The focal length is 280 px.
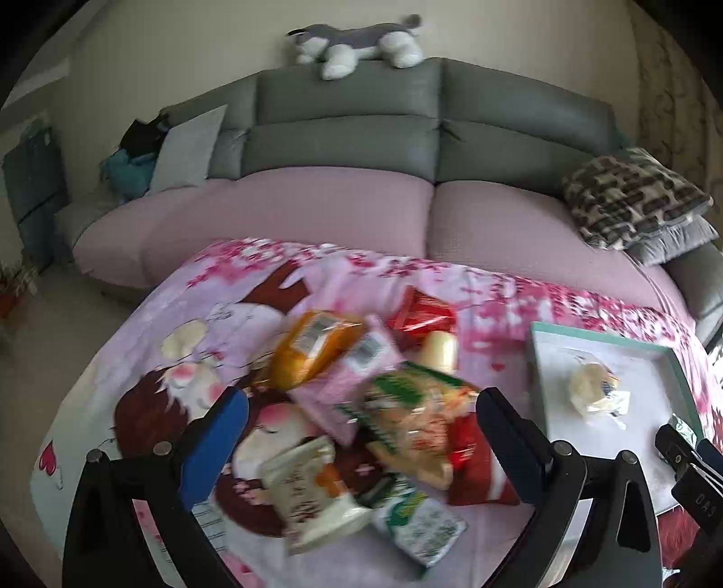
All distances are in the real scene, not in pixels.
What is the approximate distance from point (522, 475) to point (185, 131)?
148.7 centimetres

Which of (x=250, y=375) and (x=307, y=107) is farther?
(x=307, y=107)

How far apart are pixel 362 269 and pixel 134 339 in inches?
13.15

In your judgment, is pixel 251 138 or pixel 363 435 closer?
pixel 363 435

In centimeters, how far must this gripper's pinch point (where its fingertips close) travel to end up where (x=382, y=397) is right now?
6.5

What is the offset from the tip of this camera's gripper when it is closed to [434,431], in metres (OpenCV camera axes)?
(0.053, 0.050, 0.050)

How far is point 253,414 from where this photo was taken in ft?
0.746

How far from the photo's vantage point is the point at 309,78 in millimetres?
786

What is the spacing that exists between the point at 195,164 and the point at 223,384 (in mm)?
1110

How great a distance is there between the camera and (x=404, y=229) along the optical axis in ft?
1.737

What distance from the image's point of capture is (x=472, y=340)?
28.6 cm

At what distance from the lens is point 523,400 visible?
0.225m

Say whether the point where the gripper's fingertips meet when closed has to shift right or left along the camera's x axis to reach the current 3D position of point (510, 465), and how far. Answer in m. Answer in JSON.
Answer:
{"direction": "right", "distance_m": 0.051}

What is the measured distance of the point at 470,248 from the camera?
45.5cm

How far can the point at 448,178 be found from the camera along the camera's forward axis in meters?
0.834

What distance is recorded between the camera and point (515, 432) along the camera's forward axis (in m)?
0.075

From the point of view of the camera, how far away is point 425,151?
0.816 m

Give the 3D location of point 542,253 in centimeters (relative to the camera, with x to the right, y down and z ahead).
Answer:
(33.6, -10.8, 42.5)

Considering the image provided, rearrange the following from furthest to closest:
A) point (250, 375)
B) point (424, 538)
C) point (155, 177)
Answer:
point (155, 177) > point (250, 375) > point (424, 538)

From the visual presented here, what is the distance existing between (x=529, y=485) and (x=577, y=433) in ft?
0.692

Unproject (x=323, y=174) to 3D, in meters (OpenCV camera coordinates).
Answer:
(-0.114, -0.425, 0.783)

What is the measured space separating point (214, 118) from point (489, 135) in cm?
111.9

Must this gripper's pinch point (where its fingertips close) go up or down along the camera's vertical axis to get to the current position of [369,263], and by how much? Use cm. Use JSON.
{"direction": "up", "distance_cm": 10.5}

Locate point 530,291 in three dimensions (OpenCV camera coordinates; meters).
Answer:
(0.241, -0.028, 0.341)

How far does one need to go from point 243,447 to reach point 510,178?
975mm

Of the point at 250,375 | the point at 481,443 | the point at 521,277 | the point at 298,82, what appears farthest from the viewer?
the point at 298,82

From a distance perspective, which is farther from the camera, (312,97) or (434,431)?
(312,97)
